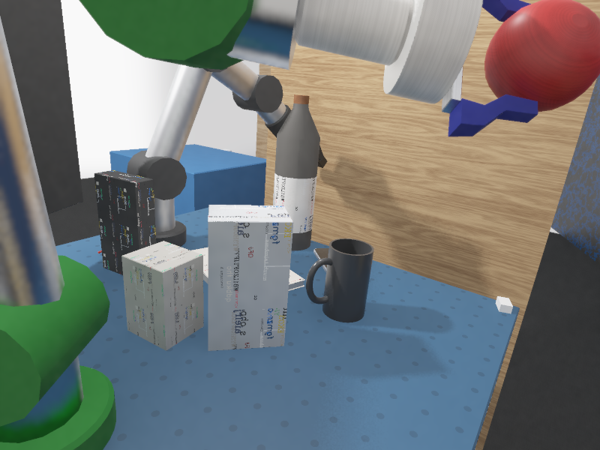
The estimated distance from the block located at <504, 304> to the bottle located at <298, 170> is 43.3 cm.
Measured in 3D, the distance from the box located at <124, 215> to point <187, 301> is 21.3 cm.
The depth of the box located at <124, 215> is 61.9 cm.
Relative to the camera, the bottle located at <298, 170> sits at a depth of 76.2 cm.
The block located at <504, 304> appears at a camera distance of 63.9 cm.
The estimated depth of point <494, 74> from the camera is 24.3 cm.
The camera's distance to point <361, 116> comes out to 101.3 cm.
